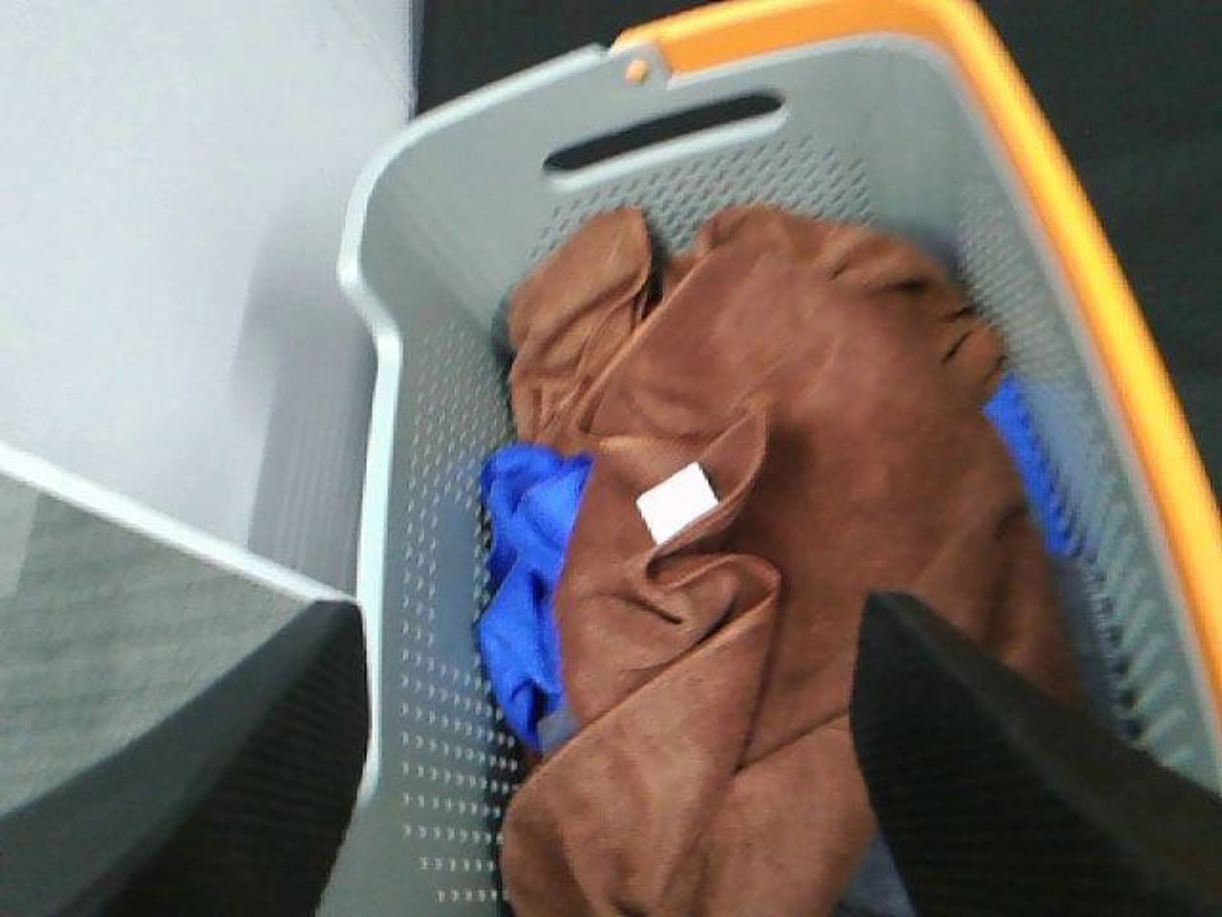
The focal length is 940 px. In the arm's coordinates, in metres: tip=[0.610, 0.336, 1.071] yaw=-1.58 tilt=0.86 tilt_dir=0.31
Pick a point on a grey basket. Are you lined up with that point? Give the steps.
Grey basket: at (411, 575)
Spot straight below the gripper: (820, 788)
Error right in the image ≈ -0.153 m
Error up in the image ≈ 0.081 m
Image right, in the arm's axes = (cos(yaw), sin(yaw)) = (cos(-1.58), sin(-1.58)) = (-0.009, -1.000)
Image up, in the arm's axes = (-sin(yaw), cos(yaw)) = (1.000, -0.009)
Move = error right · image right + error up · image up = -0.153 · (-0.009, -1.000) + 0.081 · (1.000, -0.009) = (0.082, 0.152) m
Target = tip + move = (0.610, 0.336) + (0.082, 0.152) = (0.692, 0.488) m
Distance to move = √(0.082² + 0.152²) = 0.173 m
Lined up (within 0.02 m)? 0.173 ≥ 0.02, so no
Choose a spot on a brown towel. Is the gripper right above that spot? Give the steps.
Brown towel: at (802, 480)
Spot straight below the gripper: (820, 788)
Error right in the image ≈ -0.002 m
Error up in the image ≈ 0.126 m
Image right, in the arm's axes = (cos(yaw), sin(yaw)) = (cos(-1.58), sin(-1.58)) = (-0.009, -1.000)
Image up, in the arm's axes = (-sin(yaw), cos(yaw)) = (1.000, -0.009)
Move = error right · image right + error up · image up = -0.002 · (-0.009, -1.000) + 0.126 · (1.000, -0.009) = (0.126, 0.001) m
Target = tip + move = (0.610, 0.336) + (0.126, 0.001) = (0.736, 0.337) m
Distance to move = √(0.126² + 0.001²) = 0.126 m
Lined up (within 0.02 m)? 0.126 ≥ 0.02, so no
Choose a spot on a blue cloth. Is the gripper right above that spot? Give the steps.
Blue cloth: at (526, 575)
Spot straight below the gripper: (820, 788)
Error right in the image ≈ -0.130 m
Error up in the image ≈ 0.095 m
Image right, in the arm's axes = (cos(yaw), sin(yaw)) = (cos(-1.58), sin(-1.58)) = (-0.009, -1.000)
Image up, in the arm's axes = (-sin(yaw), cos(yaw)) = (1.000, -0.009)
Move = error right · image right + error up · image up = -0.130 · (-0.009, -1.000) + 0.095 · (1.000, -0.009) = (0.096, 0.129) m
Target = tip + move = (0.610, 0.336) + (0.096, 0.129) = (0.706, 0.465) m
Distance to move = √(0.096² + 0.129²) = 0.161 m
Lined up (within 0.02 m)? 0.161 ≥ 0.02, so no
